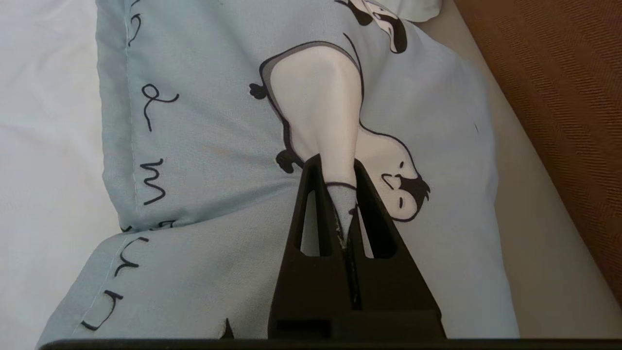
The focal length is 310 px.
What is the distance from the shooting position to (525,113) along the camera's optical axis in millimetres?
361

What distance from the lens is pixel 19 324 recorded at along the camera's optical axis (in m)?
0.24

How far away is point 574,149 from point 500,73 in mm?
140

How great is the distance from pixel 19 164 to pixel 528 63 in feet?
1.80

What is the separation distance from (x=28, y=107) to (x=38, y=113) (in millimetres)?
13

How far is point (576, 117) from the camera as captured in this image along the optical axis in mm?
299

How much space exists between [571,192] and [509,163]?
7.7 centimetres

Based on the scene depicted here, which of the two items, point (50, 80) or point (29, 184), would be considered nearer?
point (29, 184)

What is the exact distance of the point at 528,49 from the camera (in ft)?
1.15

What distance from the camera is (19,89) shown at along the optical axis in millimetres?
348

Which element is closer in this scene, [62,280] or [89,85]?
[62,280]

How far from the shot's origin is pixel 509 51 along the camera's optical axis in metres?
0.38

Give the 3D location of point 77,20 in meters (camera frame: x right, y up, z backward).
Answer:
(-0.323, 0.215, -0.428)

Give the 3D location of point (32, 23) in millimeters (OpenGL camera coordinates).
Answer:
(-360, 197, -403)

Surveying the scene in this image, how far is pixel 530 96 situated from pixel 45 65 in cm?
57.2

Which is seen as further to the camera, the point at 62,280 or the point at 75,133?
the point at 75,133

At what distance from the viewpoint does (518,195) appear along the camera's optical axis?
1.156 feet

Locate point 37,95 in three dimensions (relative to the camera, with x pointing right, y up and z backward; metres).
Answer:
(-0.310, 0.092, -0.351)

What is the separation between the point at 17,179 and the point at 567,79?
545 millimetres

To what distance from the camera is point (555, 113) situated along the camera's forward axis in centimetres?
32.1

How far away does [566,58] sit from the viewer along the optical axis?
307 millimetres
